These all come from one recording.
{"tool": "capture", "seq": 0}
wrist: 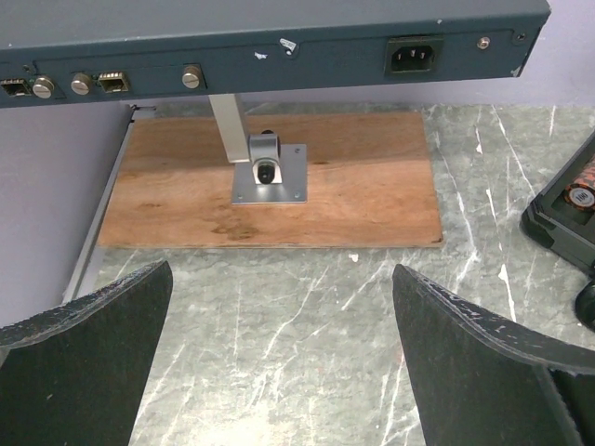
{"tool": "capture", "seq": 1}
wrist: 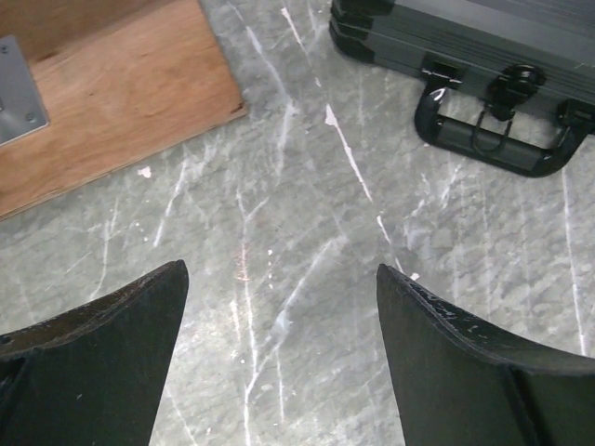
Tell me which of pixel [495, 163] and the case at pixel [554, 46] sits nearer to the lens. case at pixel [554, 46]
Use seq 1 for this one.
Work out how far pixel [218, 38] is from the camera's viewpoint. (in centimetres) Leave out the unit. 38.9
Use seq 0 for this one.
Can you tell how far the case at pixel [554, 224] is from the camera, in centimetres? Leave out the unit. 45.2
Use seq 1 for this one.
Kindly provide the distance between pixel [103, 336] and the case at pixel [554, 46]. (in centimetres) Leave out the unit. 33.7
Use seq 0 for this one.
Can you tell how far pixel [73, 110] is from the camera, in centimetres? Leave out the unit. 54.6
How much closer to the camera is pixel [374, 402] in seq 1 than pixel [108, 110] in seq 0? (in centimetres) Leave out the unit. 29.4
